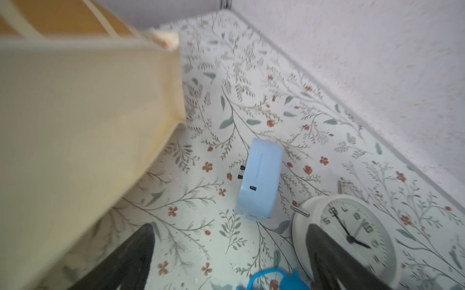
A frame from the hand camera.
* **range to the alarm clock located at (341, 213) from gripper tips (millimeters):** 194
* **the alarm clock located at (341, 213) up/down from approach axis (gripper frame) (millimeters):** 88 down
